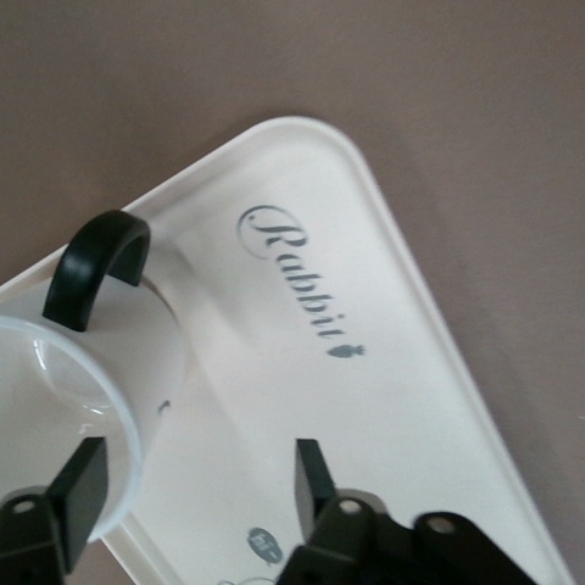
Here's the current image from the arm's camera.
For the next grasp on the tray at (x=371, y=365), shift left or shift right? right
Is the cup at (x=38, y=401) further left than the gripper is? yes
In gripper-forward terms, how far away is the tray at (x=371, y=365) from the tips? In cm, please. 6.7 cm
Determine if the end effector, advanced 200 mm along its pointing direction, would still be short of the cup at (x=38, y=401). no
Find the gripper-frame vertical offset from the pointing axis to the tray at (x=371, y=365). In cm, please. 2.4 cm up
